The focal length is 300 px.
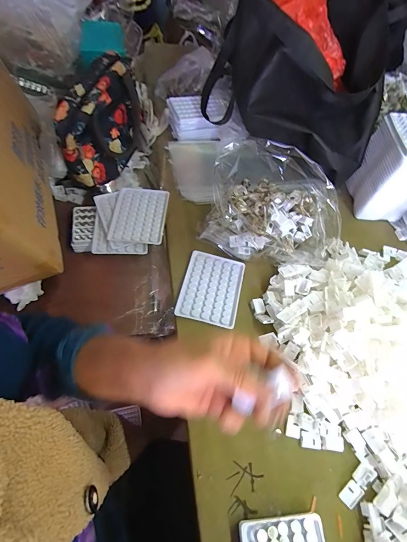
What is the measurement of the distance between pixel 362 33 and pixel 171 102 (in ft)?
1.276

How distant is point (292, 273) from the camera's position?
0.484 metres

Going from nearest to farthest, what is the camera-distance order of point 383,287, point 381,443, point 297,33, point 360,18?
point 381,443 → point 383,287 → point 297,33 → point 360,18

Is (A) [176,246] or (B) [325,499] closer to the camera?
(B) [325,499]

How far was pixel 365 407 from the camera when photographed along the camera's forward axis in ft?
1.263

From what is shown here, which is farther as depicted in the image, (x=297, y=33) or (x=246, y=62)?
(x=246, y=62)

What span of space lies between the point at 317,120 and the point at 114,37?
1.693 ft

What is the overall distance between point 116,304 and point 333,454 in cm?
38.9

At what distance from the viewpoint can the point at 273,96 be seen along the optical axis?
1.934 ft

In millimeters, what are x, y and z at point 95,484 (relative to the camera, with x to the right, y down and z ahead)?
(-112, 222, 298)

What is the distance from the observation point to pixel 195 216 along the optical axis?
1.885ft

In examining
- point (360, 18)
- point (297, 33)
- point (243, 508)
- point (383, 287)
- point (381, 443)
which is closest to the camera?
point (243, 508)

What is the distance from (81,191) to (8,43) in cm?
29.1

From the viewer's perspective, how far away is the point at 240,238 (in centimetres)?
50.1

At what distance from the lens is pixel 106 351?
0.934 ft

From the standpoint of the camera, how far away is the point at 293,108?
613 millimetres

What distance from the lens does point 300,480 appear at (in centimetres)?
35.8

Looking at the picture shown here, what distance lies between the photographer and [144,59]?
0.921 metres

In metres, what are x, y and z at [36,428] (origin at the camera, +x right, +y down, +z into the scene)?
(-0.137, 0.130, 0.242)

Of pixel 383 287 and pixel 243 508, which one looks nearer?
pixel 243 508

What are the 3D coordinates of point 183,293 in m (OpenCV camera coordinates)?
(-0.032, 0.038, 0.476)

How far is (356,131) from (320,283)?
1.140 feet

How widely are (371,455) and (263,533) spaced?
0.584 feet
